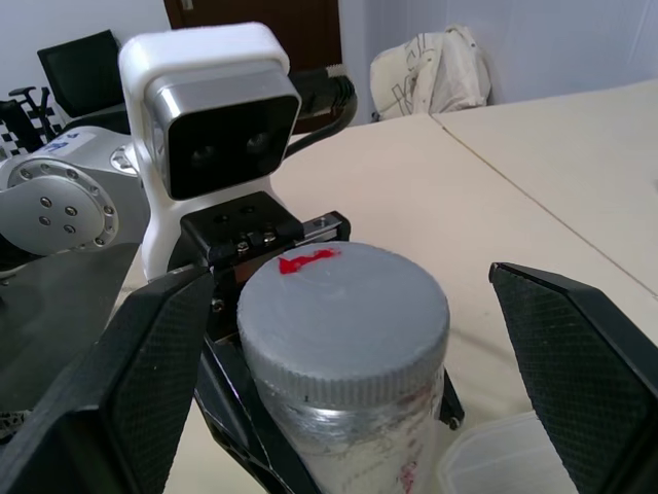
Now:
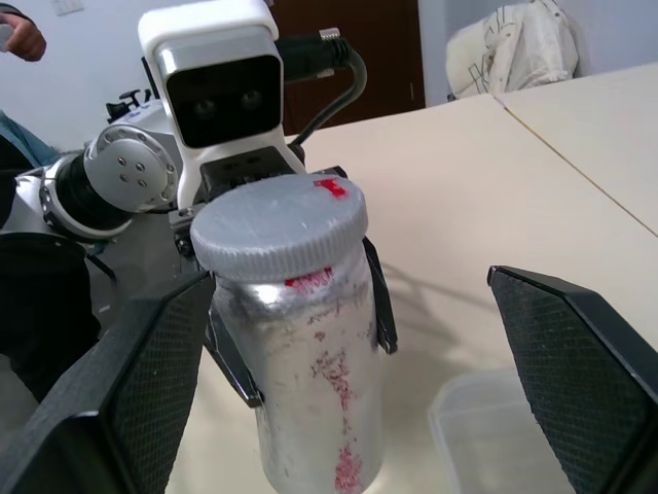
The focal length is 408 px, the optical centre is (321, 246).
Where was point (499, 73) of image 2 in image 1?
[422, 95]
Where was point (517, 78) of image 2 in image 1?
[439, 101]
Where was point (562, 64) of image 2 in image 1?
[479, 90]
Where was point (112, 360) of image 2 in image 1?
on the gripper
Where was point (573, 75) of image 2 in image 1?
[487, 101]
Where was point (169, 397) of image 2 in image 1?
on the gripper
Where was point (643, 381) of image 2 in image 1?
on the gripper
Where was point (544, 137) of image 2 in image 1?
[490, 161]
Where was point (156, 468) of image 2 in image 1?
on the gripper
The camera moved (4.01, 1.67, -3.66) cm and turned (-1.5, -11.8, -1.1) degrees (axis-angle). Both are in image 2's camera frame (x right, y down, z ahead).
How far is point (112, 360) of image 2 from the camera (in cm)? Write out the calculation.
In image 1: it moves with the camera, so can't triangulate
Depth ≈ 6.1 cm
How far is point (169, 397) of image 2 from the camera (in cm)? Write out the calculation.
In image 1: it moves with the camera, so can't triangulate
Depth ≈ 7.2 cm
